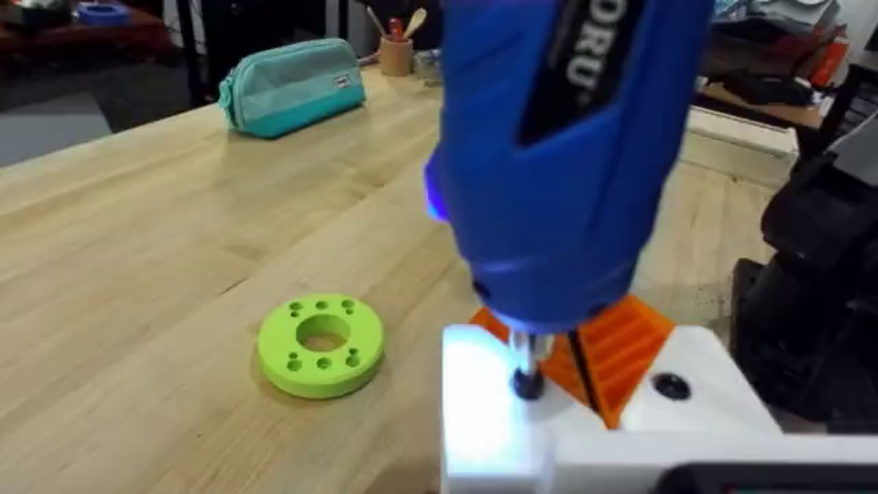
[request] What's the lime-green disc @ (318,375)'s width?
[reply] 8.4 cm
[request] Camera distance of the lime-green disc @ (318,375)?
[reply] 32.2 cm
